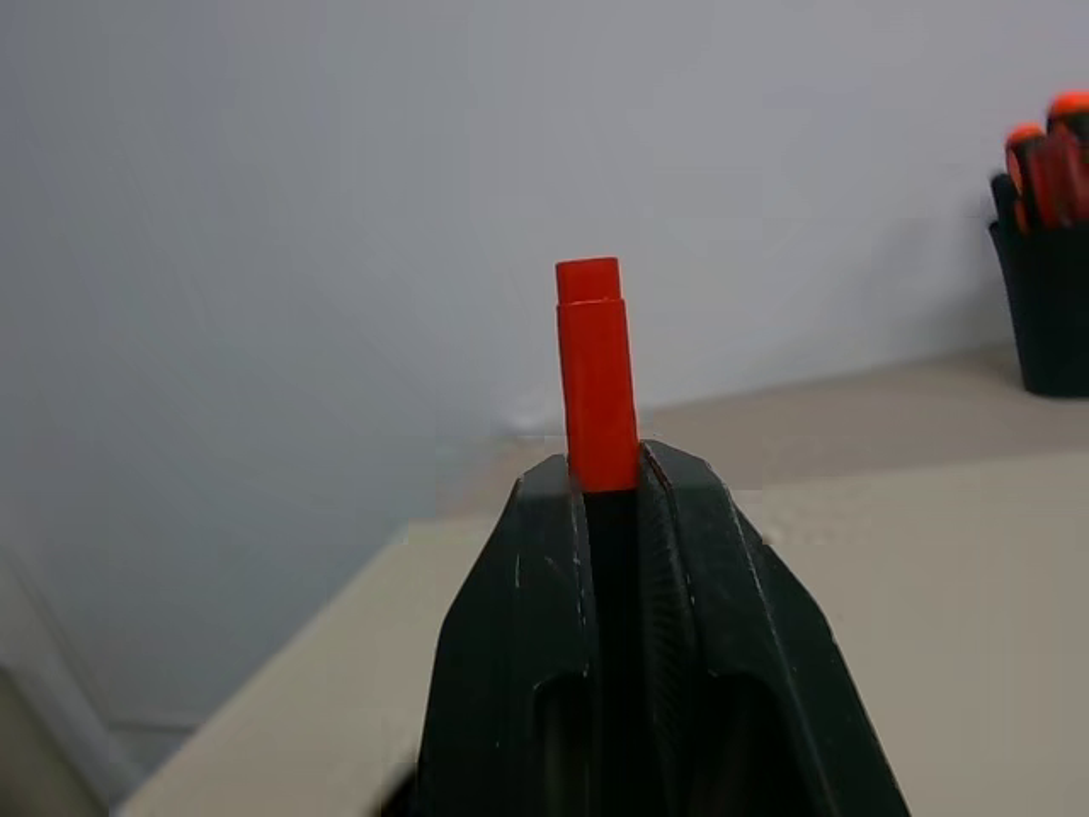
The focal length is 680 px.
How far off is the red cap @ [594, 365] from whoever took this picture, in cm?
Estimated at 9.4 centimeters.
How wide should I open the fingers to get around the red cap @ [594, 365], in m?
The red cap @ [594, 365]: about 0.010 meters.
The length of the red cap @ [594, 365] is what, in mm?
Roughly 34 millimeters.
